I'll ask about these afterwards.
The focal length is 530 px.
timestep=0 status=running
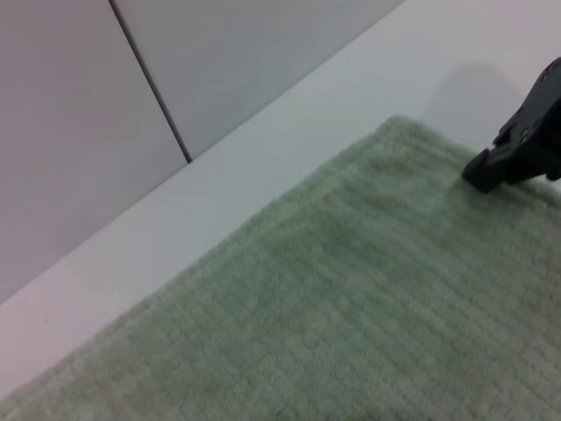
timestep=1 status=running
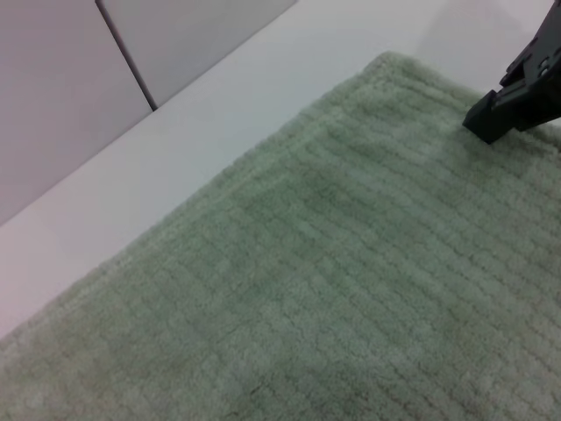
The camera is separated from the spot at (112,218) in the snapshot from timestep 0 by 399 mm.
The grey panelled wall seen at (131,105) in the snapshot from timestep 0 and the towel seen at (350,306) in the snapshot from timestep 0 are 200 mm apart.
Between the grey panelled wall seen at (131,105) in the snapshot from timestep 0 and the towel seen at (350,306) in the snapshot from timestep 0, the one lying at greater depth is the grey panelled wall.
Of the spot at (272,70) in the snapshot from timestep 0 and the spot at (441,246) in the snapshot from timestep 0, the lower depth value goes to the spot at (441,246) in the snapshot from timestep 0.
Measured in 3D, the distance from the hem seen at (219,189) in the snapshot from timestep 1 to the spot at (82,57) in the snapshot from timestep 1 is 115 mm.
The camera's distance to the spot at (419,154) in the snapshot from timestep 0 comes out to 363 mm.
